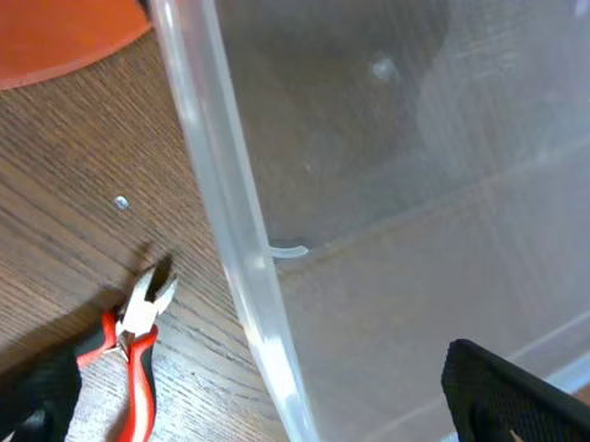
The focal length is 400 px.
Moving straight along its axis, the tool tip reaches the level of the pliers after 2.4 inches.
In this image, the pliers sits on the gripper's left.
